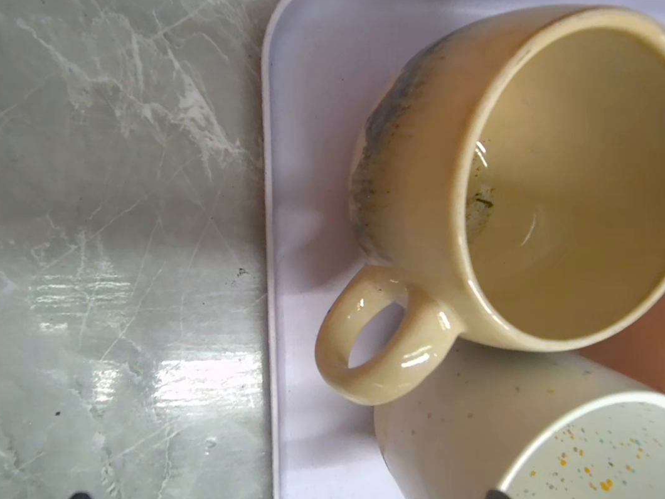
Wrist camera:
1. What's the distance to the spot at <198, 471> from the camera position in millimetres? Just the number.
194
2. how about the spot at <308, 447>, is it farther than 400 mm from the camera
Nope
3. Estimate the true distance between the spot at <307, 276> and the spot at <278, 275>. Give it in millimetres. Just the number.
14
